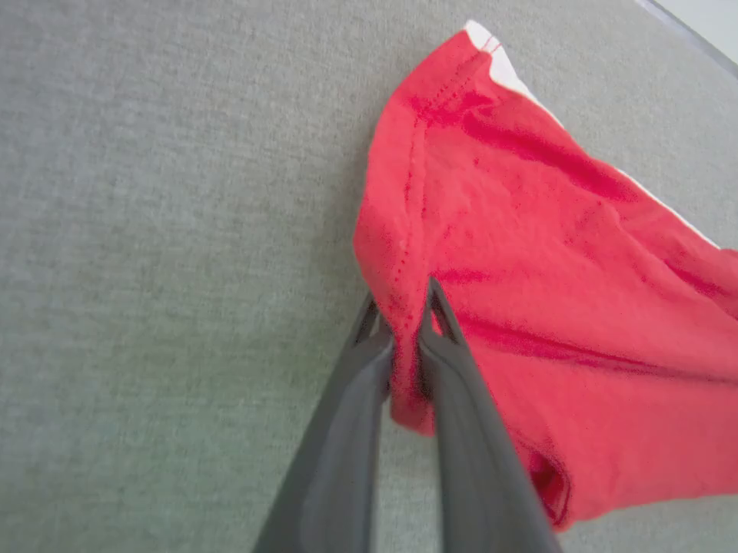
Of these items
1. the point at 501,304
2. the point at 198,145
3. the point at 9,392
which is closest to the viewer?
the point at 9,392

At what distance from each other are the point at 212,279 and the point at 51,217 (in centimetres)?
4.7

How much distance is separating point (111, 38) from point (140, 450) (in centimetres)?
12.9

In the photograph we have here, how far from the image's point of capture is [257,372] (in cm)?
12.2

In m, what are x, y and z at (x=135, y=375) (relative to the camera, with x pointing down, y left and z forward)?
(0.029, 0.067, 0.111)

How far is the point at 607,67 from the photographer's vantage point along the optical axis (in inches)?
8.43

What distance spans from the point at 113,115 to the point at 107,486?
0.110 metres

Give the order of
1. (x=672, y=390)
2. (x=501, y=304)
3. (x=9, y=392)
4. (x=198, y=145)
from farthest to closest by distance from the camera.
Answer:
(x=672, y=390) → (x=501, y=304) → (x=198, y=145) → (x=9, y=392)

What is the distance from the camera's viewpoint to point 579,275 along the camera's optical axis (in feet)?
0.598

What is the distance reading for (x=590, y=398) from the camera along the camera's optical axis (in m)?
0.168

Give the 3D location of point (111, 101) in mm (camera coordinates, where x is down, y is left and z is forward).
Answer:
(-55, 81, 118)

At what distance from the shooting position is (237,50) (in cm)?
13.4

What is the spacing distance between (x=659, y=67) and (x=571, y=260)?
17.8 cm

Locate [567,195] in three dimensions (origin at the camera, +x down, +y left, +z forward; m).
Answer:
(-0.043, -0.105, 0.193)

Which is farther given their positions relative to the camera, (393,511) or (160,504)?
(393,511)

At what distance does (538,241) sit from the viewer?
0.179 meters

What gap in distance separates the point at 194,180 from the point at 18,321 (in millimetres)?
61

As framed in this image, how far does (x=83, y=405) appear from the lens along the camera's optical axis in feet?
0.349

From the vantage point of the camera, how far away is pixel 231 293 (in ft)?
0.401

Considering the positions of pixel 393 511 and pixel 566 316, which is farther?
pixel 566 316

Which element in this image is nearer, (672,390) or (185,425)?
(185,425)

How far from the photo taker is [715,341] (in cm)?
19.6
